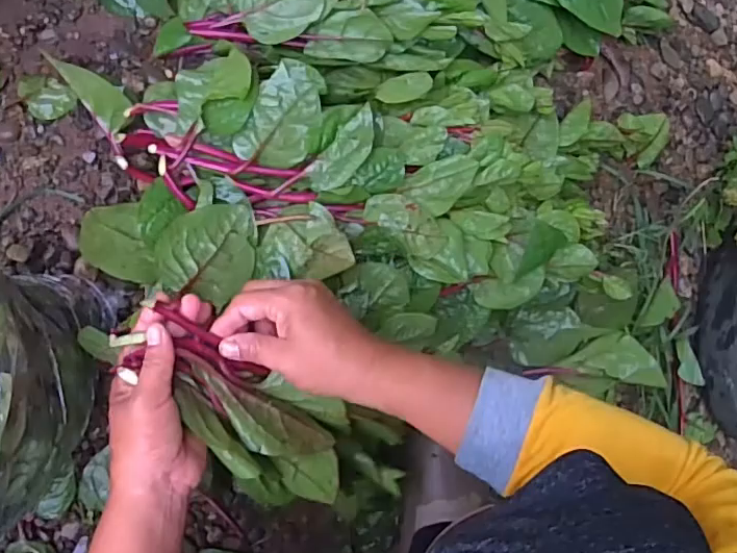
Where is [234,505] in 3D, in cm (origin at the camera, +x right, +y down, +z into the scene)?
(-12.2, 21.8, 57.4)

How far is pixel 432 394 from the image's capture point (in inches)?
16.21

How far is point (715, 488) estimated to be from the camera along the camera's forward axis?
31.8cm

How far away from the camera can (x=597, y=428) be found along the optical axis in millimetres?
351

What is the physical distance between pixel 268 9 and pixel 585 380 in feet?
1.546

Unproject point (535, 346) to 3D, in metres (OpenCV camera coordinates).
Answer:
(0.172, 0.065, 0.631)

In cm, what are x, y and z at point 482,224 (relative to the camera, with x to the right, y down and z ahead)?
(10.3, -4.6, 56.5)

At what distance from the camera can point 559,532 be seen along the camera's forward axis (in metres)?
0.228

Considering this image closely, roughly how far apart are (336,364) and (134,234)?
0.730 feet

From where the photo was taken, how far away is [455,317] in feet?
1.898

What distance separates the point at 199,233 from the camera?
0.485m

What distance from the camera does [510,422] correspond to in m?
0.380

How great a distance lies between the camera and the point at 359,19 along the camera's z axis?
1.836ft

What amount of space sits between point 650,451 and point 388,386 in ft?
0.571

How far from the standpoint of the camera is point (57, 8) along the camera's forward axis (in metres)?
0.556

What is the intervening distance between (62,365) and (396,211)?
0.299 metres
